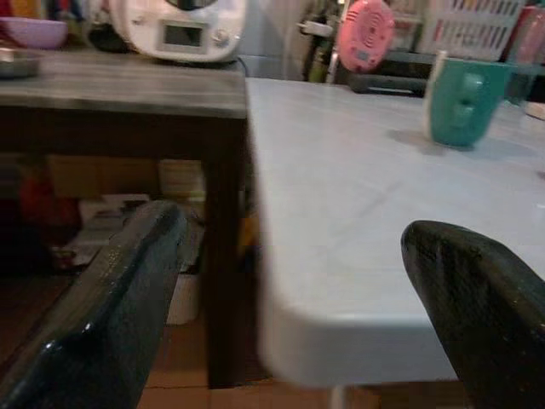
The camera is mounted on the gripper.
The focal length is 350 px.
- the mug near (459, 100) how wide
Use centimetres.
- ~7.7 cm
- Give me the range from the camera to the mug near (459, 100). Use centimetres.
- ~36.6 cm
